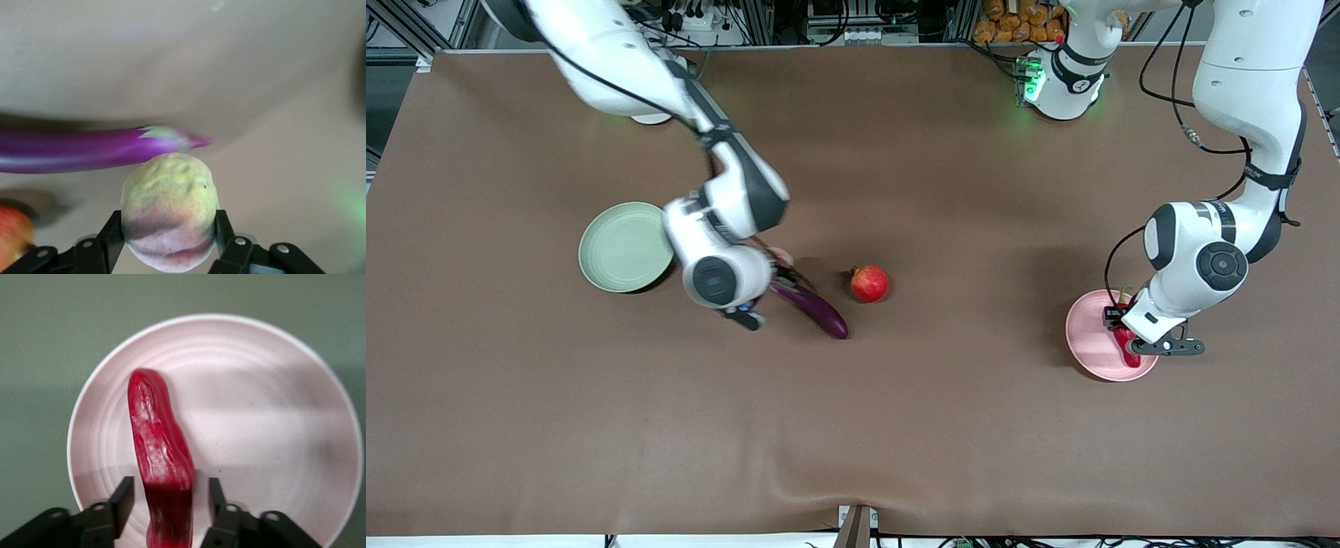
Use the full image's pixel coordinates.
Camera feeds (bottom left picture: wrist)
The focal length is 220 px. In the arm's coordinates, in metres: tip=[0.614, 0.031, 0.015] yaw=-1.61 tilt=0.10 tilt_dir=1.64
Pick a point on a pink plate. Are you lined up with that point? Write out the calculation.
Pink plate: pixel (274, 416)
Going straight down, the gripper lands at: (170, 496)
Error right in the image ≈ 0.076 m
Error up in the image ≈ 0.059 m
Image right, in the arm's axes = (cos(yaw), sin(yaw)) = (cos(-1.61), sin(-1.61)) = (-0.039, -0.999)
Image up, in the arm's axes = (-sin(yaw), cos(yaw)) = (0.999, -0.039)
Move = error right * image right + error up * image up = 0.076 * (-0.039, -0.999) + 0.059 * (0.999, -0.039) = (0.056, -0.078) m
Goal = tip + move = (0.614, 0.031) + (0.056, -0.078) = (0.670, -0.047) m
Distance to move = sqrt(0.056^2 + (-0.078)^2) = 0.096 m
Lined up (within 0.02 m)? 0.096 >= 0.02, so no
